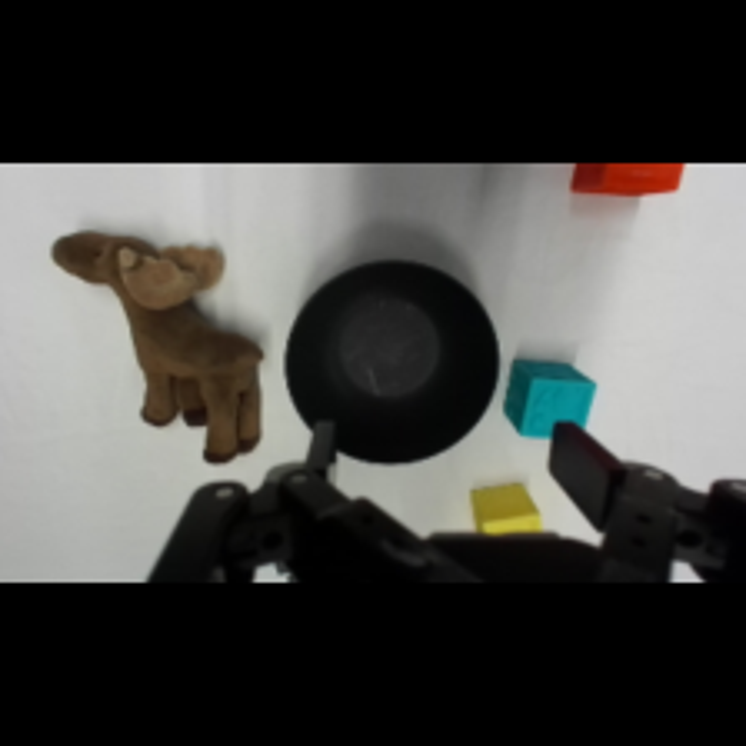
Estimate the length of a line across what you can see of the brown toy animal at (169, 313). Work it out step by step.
True span ≈ 21.5 cm
Edge pixels: (126, 237), (247, 451)
Span in pixels = sqrt((247 - 126)^2 + (451 - 237)^2) = 246 px
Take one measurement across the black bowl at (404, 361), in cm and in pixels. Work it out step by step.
True span ≈ 17.3 cm
Edge pixels: (288, 363), (497, 363)
Span in pixels = 497 - 288 = 209 px
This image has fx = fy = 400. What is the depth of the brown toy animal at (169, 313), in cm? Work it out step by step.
Distance = focal length * true span / span in pixels = 400 * 21.5 / 246 = 35.0 cm
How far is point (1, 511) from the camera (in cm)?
44.4
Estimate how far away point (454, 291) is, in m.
0.314
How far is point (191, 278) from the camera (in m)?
0.318
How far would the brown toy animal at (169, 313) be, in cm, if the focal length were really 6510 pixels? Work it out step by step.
Distance = focal length * true span / span in pixels = 6510 * 21.5 / 246 = 569.0 cm
